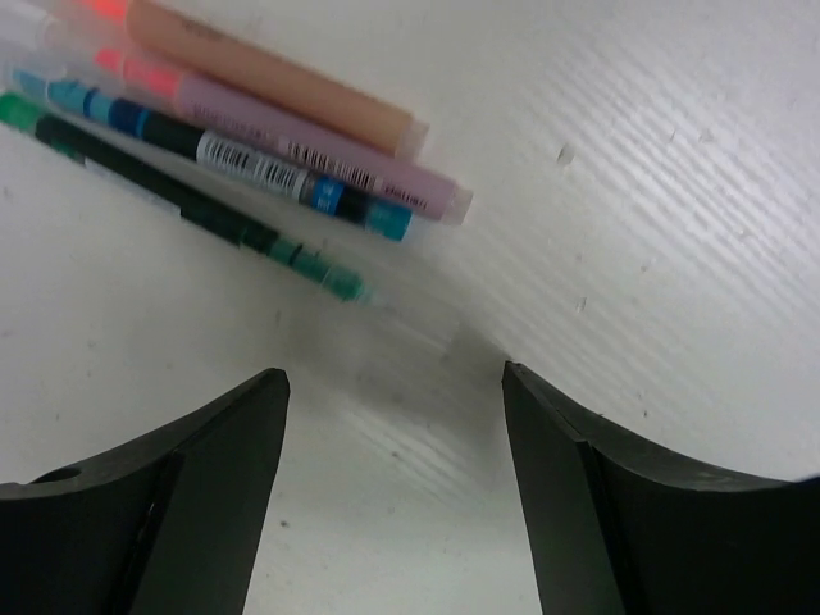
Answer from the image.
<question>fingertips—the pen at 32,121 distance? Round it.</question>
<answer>Around 5 in, I'd say.</answer>
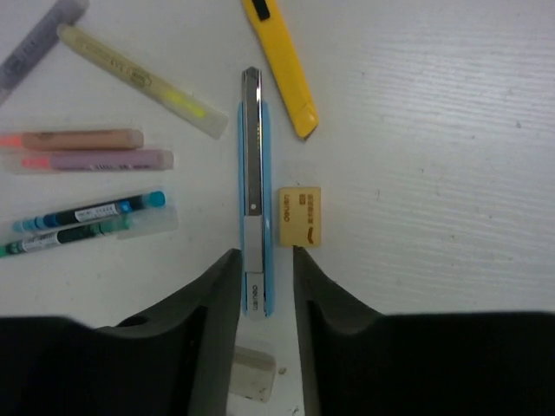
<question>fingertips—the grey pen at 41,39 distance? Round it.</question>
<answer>Around 8 in, I'd say.</answer>
